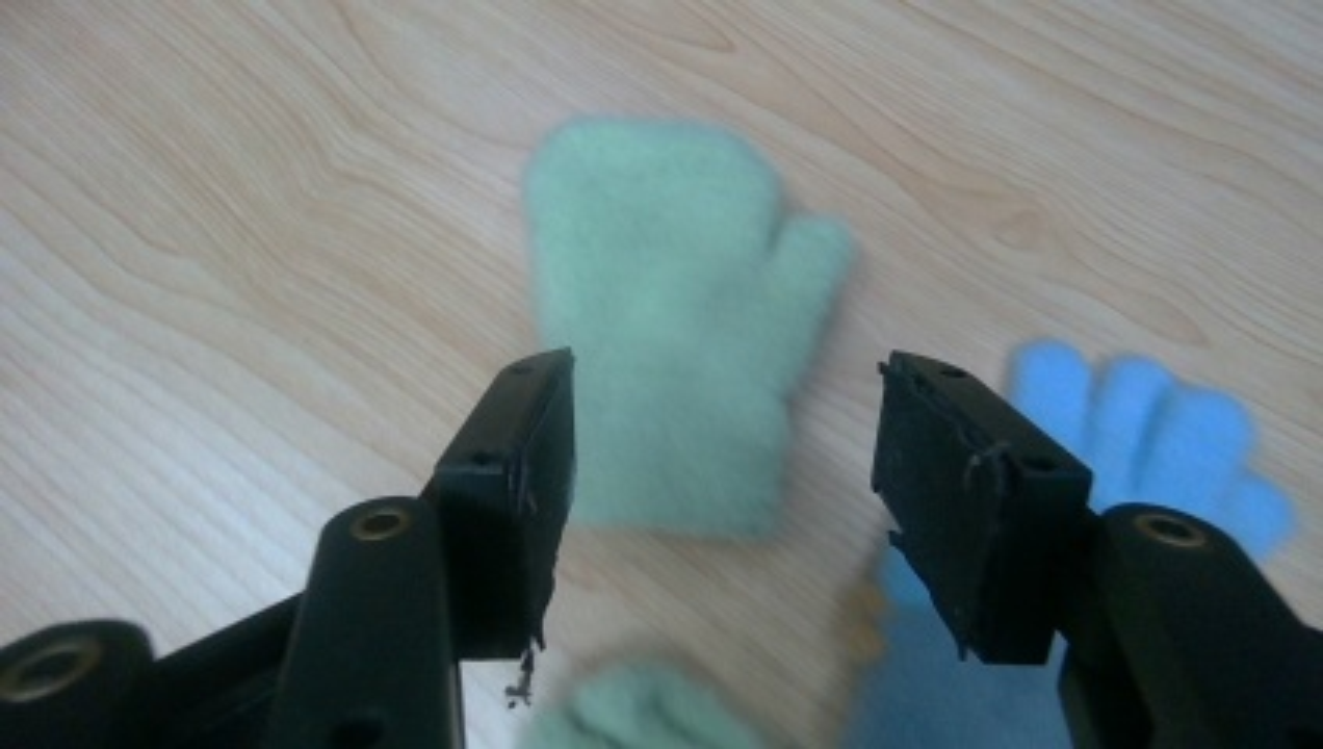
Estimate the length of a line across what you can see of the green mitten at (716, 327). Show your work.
True size: about 7.3 cm
Opposite edges: (538, 327), (825, 327)
Apparent size = 825 - 538 = 287 px
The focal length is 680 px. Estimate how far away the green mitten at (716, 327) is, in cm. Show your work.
Distance = focal length * true size / apparent size = 680 * 7.3 / 287 = 17.3 cm
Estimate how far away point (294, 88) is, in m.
0.21
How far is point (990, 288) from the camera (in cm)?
19.3
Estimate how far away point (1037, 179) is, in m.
0.20
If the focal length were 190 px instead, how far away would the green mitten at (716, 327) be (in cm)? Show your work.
Distance = focal length * true size / apparent size = 190 * 7.3 / 287 = 4.8 cm
